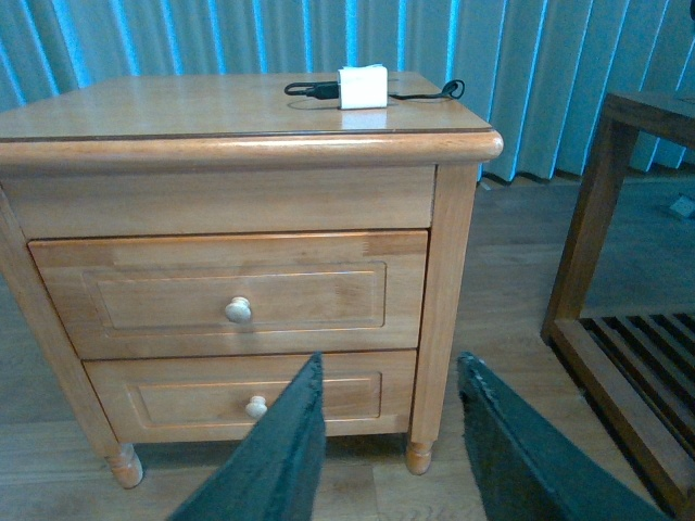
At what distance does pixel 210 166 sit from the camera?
354mm

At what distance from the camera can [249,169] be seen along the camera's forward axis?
36.3 centimetres

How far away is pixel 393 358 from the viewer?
19.18 inches

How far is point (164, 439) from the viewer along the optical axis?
1.788ft

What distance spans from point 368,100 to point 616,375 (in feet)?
2.03

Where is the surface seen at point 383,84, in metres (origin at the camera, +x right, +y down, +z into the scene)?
(0.035, -0.182, 0.430)

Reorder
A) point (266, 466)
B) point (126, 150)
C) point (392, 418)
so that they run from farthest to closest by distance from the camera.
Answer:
point (392, 418) → point (126, 150) → point (266, 466)

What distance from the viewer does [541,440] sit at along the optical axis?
6.9 centimetres

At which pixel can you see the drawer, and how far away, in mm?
(304,292), 432 mm

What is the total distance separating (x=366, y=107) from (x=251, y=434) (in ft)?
1.35

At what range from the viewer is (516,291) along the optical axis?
1.02 m

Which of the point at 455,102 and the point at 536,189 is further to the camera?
the point at 536,189

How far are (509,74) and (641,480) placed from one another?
1332 millimetres

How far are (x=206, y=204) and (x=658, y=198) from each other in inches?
66.05

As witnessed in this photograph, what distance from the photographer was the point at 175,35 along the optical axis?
4.196 ft

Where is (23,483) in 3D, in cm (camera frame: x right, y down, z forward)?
(-46.8, 31.4, 61.7)

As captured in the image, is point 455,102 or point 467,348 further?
point 467,348

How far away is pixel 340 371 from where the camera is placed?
1.624ft
